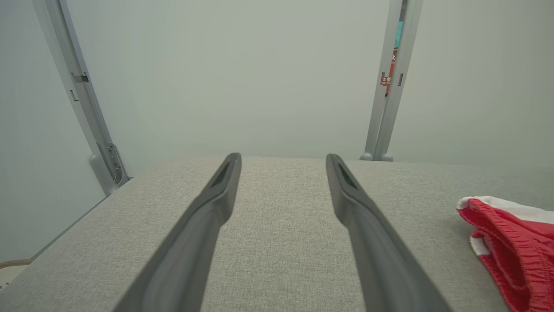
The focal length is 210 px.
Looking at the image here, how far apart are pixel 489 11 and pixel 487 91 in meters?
0.216

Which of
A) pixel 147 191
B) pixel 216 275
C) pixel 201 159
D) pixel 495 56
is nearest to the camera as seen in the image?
pixel 216 275

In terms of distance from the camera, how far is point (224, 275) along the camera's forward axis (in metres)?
0.210

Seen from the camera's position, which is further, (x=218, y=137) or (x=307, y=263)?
(x=218, y=137)

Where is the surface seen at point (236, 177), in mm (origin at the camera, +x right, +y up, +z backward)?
(-18, -13, -95)

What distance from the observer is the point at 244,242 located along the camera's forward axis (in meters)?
0.243

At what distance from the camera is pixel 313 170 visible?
0.388 meters

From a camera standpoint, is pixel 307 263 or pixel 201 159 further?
pixel 201 159

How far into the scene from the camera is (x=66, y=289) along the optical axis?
0.203 metres

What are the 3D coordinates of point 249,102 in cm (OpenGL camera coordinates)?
(-8.5, 15.2, -69.1)

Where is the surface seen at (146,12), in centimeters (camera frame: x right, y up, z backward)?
(-37.9, 39.9, -60.5)

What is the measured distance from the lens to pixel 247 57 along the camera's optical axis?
2.073 ft

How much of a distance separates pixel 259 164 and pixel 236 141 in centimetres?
37.2

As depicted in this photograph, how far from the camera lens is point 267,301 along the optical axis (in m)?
0.188

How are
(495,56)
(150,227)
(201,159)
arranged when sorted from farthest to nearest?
(495,56) → (201,159) → (150,227)

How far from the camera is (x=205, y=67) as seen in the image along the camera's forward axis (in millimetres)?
658

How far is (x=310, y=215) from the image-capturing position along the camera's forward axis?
0.277m

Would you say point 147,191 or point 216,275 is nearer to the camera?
point 216,275

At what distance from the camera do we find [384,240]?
66mm

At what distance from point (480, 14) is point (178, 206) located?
0.820 meters

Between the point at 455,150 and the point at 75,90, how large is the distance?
124.5 centimetres

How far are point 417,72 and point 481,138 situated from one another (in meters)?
0.321

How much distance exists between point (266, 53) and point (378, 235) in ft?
2.081
